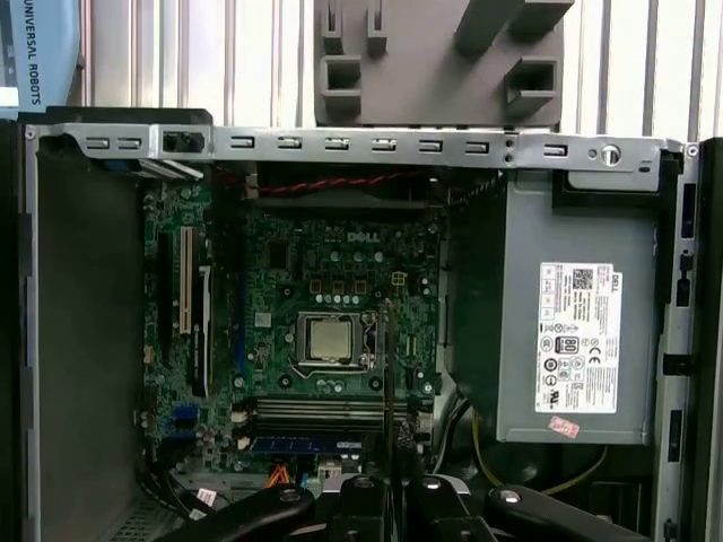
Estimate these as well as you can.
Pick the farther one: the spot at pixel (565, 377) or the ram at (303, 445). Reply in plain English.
the ram at (303, 445)

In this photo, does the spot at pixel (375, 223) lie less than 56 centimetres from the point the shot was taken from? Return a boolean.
True

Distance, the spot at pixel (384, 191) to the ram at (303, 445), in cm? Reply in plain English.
That's roughly 22.8 centimetres.

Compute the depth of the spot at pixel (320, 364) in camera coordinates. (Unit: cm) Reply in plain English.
Roughly 37.0 centimetres.

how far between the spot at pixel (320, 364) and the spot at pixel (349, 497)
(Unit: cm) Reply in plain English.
Somewhere around 26.7 centimetres.

